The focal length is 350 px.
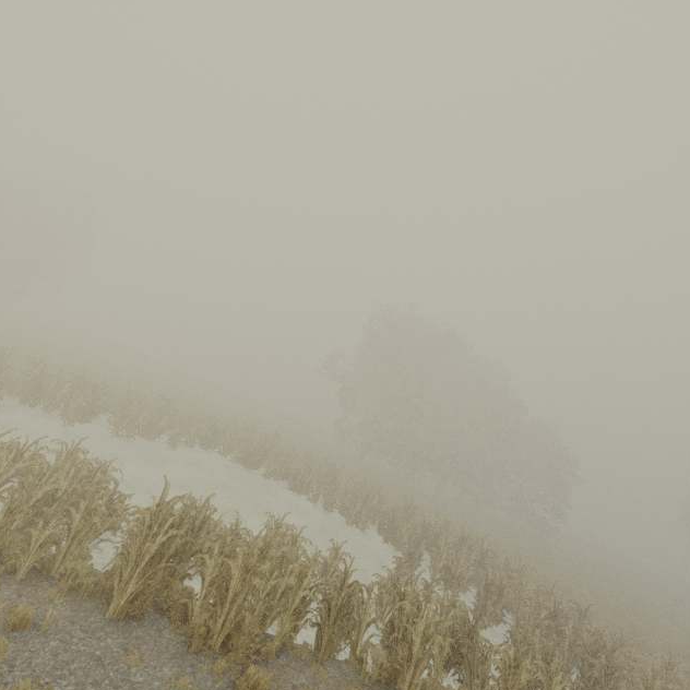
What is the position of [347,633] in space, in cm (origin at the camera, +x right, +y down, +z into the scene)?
(7, 646, 774)

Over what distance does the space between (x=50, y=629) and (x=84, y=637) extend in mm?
491

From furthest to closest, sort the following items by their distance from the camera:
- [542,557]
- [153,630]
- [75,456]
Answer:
[542,557] > [75,456] > [153,630]

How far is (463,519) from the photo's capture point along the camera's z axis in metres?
29.4

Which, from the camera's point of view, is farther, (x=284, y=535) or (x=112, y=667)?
(x=284, y=535)

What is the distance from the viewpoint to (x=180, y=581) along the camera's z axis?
23.2 ft

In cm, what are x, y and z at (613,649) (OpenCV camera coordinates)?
(836, 951, 1082)

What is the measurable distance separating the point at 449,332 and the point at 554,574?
20904 mm

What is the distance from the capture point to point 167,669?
5.40 metres

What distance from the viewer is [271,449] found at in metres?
20.9

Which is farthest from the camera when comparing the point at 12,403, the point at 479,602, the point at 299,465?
the point at 299,465

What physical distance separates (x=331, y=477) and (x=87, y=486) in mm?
13506

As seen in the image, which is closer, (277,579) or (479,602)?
(277,579)

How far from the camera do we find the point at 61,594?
5.97 metres

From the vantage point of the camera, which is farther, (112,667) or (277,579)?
(277,579)

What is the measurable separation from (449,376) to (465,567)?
78.8 feet

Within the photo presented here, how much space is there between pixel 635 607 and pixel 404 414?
19239mm

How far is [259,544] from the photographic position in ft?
22.4

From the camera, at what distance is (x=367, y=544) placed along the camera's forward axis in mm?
16392
